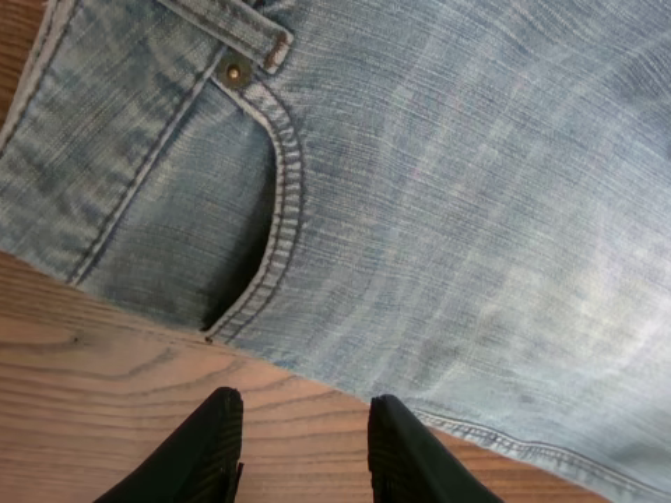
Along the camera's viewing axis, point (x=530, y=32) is 16 centimetres out.
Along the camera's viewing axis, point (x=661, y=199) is 21 centimetres out.
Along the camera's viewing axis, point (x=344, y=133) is 16 centimetres out.
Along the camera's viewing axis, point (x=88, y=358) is 19 centimetres out.
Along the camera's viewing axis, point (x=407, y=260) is 19 centimetres out.
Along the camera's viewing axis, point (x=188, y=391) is 21 centimetres out.
